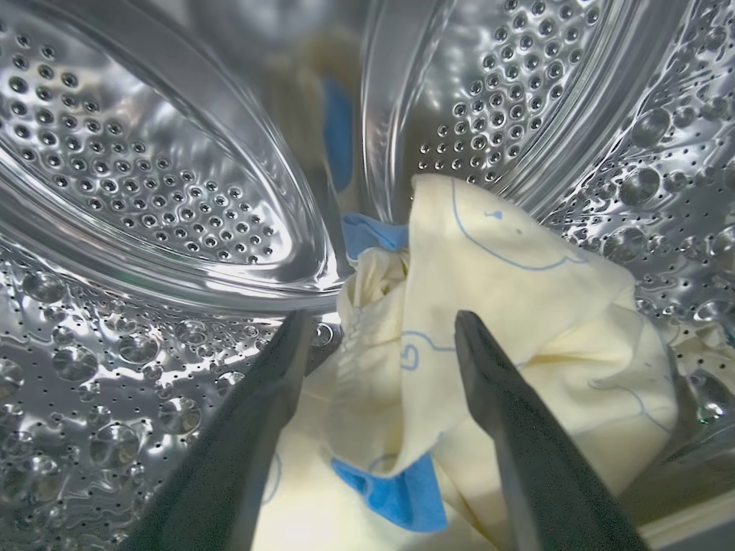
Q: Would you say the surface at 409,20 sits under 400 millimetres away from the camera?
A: yes
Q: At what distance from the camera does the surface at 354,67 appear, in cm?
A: Looks like 24.3 centimetres.
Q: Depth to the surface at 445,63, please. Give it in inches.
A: Depth: 9.7 inches.
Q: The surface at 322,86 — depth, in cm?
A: Close to 24.6 centimetres.
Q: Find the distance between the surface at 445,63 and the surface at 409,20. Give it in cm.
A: They're about 3.6 centimetres apart.
